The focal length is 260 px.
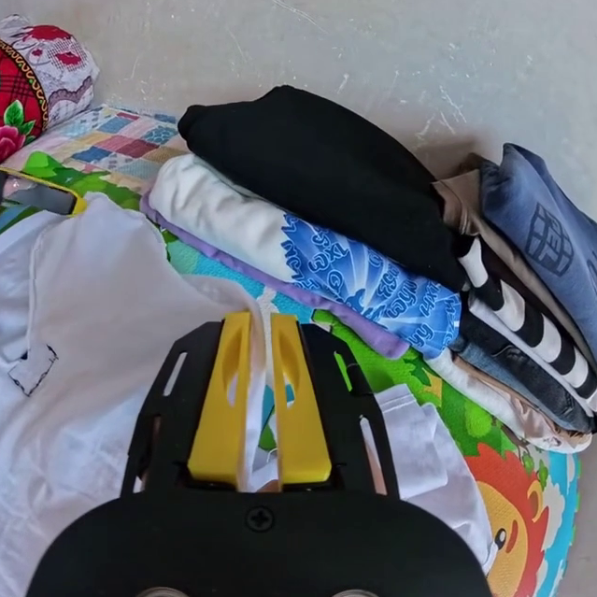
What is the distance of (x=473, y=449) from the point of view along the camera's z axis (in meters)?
0.410

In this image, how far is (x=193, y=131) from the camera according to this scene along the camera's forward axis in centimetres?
34.4

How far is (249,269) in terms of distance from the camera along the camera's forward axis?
16.92 inches

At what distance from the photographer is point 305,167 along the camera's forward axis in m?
0.359

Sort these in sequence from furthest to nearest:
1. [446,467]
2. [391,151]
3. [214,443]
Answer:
1. [391,151]
2. [446,467]
3. [214,443]

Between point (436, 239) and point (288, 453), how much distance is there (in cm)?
37.1

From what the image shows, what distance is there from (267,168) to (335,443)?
371 mm

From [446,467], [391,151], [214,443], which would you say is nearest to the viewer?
[214,443]

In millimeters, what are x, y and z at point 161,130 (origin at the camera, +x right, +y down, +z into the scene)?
(-412, -547, 664)

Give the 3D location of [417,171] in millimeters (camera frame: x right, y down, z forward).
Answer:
(242, -253, 472)

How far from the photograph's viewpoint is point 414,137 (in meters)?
0.625

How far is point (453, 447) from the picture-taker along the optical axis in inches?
14.73

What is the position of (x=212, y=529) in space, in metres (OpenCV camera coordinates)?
(-0.016, 0.046, 0.038)

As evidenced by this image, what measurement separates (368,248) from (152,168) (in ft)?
1.829

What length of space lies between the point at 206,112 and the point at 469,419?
74.5 cm

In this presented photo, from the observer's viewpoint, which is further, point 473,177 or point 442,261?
point 473,177

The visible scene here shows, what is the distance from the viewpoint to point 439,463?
1.133ft

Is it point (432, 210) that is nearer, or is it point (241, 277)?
point (432, 210)

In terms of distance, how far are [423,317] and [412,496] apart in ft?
0.880

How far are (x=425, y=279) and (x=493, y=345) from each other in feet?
0.616

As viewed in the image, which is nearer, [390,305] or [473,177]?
[390,305]

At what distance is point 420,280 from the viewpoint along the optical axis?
372 mm

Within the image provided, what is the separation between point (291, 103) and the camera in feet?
1.532
